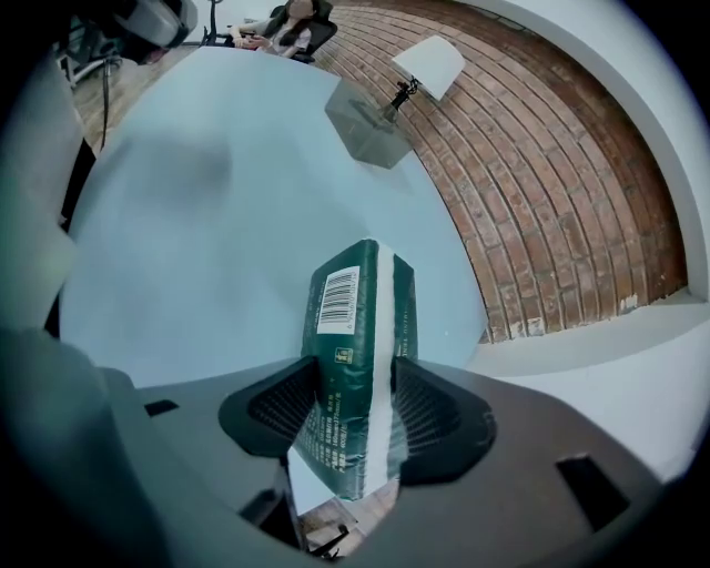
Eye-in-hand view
Input: Let me know whether the spot at pixel (x=226, y=264) is farther from the camera than 30 centimeters. Write 1 for yes and 0 for no.
Output: 0
Input: At what distance from the camera does the packet located at (x=350, y=333) appear (cm)? Round it. Just the number.
Output: 9
Input: Is the spot at pixel (x=287, y=231) less than 45 centimeters out from the lens? Write 1 for yes and 0 for no.
Output: 1
Input: Who is nearer to the camera, the spot at pixel (x=417, y=434) or the spot at pixel (x=287, y=134)?
Output: spot at pixel (x=417, y=434)
Input: Please compute the straight-line distance between the spot at pixel (x=284, y=388) and the packet located at (x=350, y=333). Use cm. Round it. Just the number.
Output: 4
Input: What distance separates the spot at pixel (x=483, y=318) from the camera (cm)? Round it. Just the number.
Output: 45
Input: what is distance of the spot at pixel (x=284, y=388) to the camera
Use cm. Round it. Just the number.
Output: 6
Input: What's the distance to the spot at pixel (x=328, y=141) from the camera position (cm)? Round it. Just the number.
Output: 27
